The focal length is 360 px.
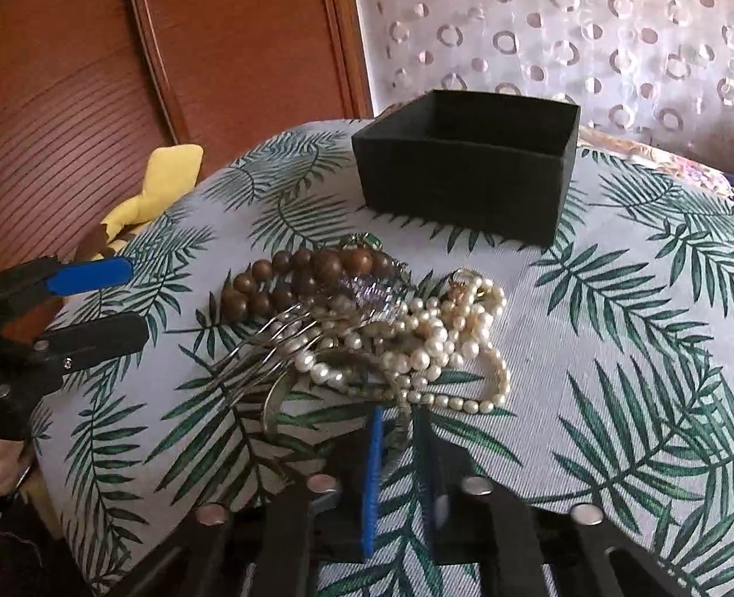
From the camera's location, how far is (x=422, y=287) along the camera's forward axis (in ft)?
0.594

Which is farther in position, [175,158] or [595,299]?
[175,158]

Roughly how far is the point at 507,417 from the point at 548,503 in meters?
0.038

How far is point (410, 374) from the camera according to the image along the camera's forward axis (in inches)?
5.34

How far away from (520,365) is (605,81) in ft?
6.610

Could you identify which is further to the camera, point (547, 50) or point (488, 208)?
point (547, 50)

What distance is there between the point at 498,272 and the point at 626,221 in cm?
11.3

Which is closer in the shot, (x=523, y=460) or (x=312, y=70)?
(x=523, y=460)

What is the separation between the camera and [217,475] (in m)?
0.129

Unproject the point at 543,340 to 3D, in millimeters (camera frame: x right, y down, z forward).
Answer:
(77, 18, 143)

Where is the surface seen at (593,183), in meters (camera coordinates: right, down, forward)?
(0.174, -0.095, 0.228)

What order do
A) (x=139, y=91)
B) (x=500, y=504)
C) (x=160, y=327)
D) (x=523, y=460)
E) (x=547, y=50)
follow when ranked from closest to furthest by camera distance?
(x=500, y=504), (x=523, y=460), (x=160, y=327), (x=139, y=91), (x=547, y=50)

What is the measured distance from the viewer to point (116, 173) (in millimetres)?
669

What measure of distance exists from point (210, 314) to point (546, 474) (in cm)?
19.4

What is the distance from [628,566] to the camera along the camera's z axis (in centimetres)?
3.8

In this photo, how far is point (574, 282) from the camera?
0.163 meters

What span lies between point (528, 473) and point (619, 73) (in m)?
2.057

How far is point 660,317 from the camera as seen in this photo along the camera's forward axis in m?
0.134

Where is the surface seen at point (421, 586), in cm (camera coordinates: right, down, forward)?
(1.6, 9.2, 8.6)

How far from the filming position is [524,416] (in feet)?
0.398

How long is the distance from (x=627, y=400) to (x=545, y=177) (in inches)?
4.45

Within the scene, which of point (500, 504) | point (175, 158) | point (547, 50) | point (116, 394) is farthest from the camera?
point (547, 50)

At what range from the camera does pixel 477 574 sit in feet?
0.278
